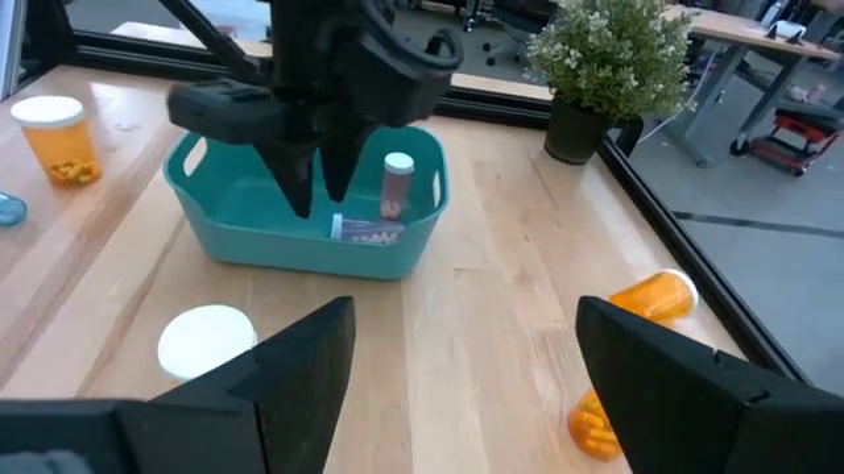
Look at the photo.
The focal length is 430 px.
**Question:** To reach the pink bottle at x=397, y=159 starting at the white cap at x=209, y=335, which would be the wrong way to move in the image, right or left?
**Answer:** left

**Question:** To crop the orange bottle at x=661, y=298 out of this picture while leaving the white cap at x=209, y=335 in, which edge, right or left, should the crop come from?
**Answer:** right

**Question:** Rebuilding this photo as paper cutout layers, should the orange bottle at x=661, y=298 be placed in front of the white cap at x=209, y=335?
**Answer:** no

**Question:** In OpenGL-style texture coordinates with v = 0 at the bottom of the image, which has the smaller v, the pink bottle at x=397, y=159 or the white cap at x=209, y=335?
**Answer:** the white cap

**Question:** If the pink bottle at x=397, y=159 is going to bump into the orange bottle at x=661, y=298 by moving sideways, it has to move which way in the picture, left or right?
**Answer:** right

**Question:** If the camera fired its flash, would the white cap at x=209, y=335 catch less of that light than the pink bottle at x=397, y=159?
**Answer:** no

